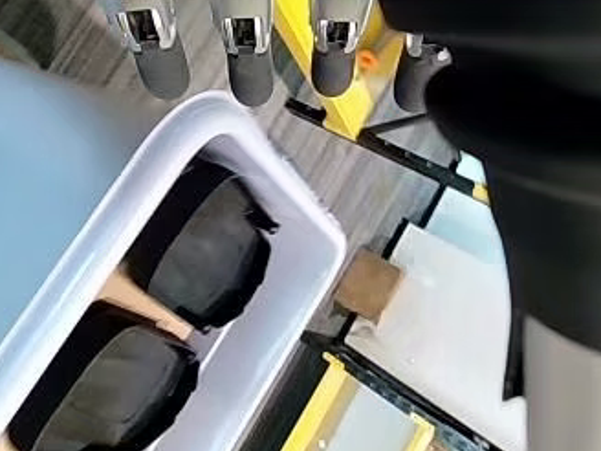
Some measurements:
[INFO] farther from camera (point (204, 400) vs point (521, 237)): point (204, 400)
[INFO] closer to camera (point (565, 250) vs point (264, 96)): point (565, 250)
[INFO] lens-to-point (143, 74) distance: 169 millimetres
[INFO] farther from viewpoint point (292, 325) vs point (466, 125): point (292, 325)
